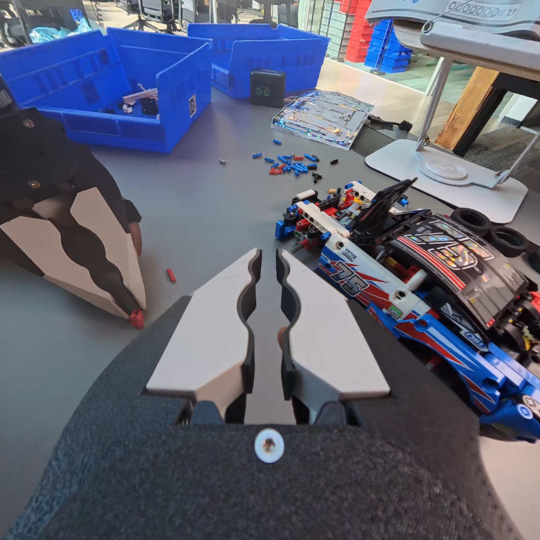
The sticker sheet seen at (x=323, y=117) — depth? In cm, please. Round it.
Close to 49cm.

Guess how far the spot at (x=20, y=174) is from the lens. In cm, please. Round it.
Maybe 17cm.

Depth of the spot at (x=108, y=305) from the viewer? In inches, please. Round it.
Roughly 8in.

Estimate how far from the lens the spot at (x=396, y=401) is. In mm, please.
About 61mm.

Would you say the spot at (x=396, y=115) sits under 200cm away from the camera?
no

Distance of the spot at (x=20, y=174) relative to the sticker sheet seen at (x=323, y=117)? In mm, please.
Roughly 489mm.

